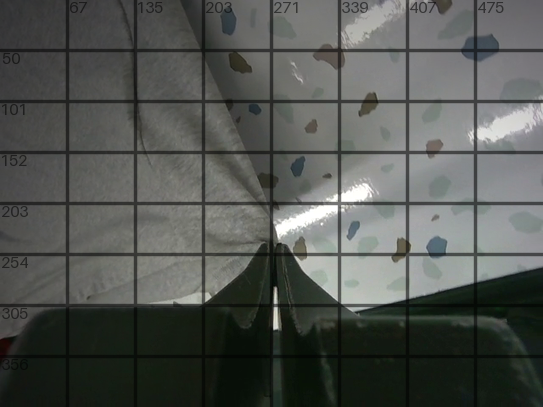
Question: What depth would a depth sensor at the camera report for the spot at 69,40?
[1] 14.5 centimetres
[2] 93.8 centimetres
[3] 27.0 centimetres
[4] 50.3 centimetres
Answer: [3]

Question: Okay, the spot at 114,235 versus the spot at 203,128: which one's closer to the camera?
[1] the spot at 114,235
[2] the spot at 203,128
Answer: [2]

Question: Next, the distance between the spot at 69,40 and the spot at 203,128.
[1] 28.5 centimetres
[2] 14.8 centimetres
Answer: [2]

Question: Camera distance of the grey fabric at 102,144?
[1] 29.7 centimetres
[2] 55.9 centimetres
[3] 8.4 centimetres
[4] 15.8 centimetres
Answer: [1]

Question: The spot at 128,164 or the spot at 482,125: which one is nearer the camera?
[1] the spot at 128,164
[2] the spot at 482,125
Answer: [2]

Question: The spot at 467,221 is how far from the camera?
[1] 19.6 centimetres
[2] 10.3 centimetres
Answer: [1]

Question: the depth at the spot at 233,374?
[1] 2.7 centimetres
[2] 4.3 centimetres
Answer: [2]

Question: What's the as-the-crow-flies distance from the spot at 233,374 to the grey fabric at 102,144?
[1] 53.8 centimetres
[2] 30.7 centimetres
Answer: [2]

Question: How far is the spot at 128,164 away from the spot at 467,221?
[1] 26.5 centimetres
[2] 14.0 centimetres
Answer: [1]

